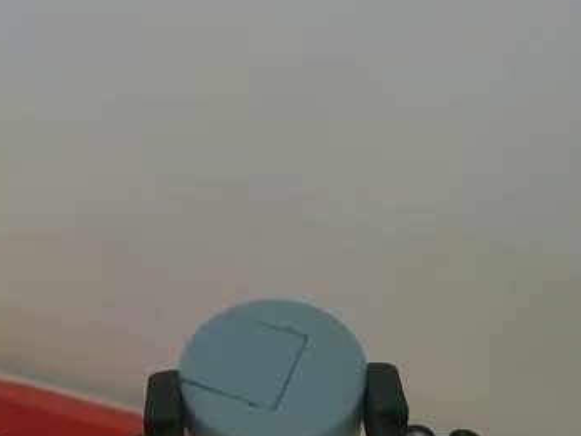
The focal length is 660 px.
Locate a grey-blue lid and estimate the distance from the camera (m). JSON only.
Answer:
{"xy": [269, 413], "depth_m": 0.155}

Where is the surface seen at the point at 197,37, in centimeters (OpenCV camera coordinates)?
(-5.0, -9.6, 35.3)

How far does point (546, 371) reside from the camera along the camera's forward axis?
372 millimetres

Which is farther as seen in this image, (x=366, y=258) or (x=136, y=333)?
(x=136, y=333)

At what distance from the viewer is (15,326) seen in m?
0.478

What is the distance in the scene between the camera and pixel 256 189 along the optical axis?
0.380 metres

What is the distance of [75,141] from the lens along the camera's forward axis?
0.403 meters

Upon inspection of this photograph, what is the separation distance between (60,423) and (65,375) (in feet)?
0.442

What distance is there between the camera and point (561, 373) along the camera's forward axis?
1.214ft

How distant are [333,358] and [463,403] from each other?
260 mm

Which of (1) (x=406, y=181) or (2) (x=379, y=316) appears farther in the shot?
(2) (x=379, y=316)

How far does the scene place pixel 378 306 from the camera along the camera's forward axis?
15.27 inches

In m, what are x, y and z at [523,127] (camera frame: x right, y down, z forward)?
(0.110, -0.043, 0.321)

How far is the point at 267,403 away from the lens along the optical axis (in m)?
0.157

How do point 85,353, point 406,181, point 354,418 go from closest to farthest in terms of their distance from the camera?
point 354,418, point 406,181, point 85,353

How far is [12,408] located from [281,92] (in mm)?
233

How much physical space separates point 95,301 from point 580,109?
1.051 ft

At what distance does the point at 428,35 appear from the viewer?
316 mm
